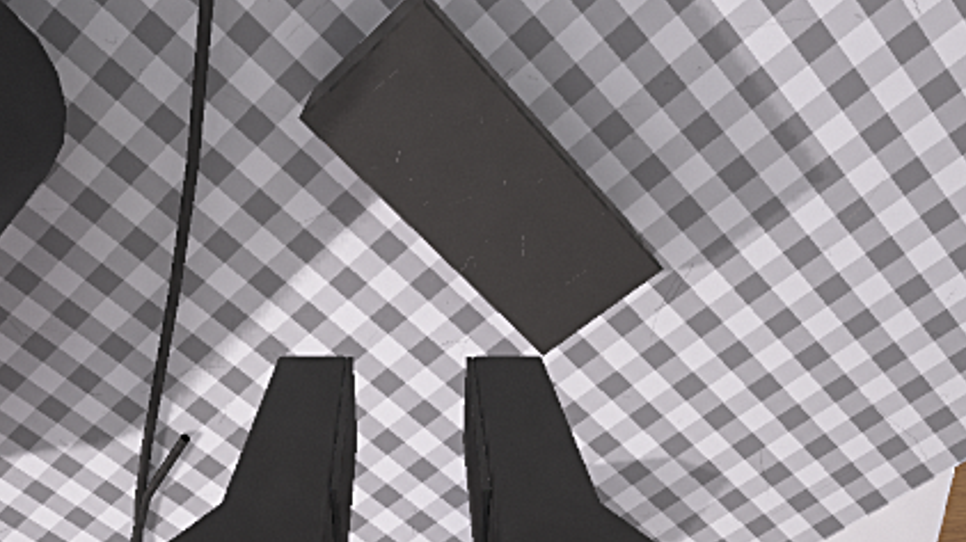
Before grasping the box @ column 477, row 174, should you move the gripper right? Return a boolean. true
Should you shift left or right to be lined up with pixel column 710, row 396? right
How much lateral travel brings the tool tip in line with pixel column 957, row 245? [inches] right 6.7 inches
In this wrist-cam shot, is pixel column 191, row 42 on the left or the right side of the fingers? left
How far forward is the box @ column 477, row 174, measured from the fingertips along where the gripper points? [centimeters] 8.0 centimeters
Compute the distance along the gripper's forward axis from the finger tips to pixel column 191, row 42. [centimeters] 11.3 centimeters
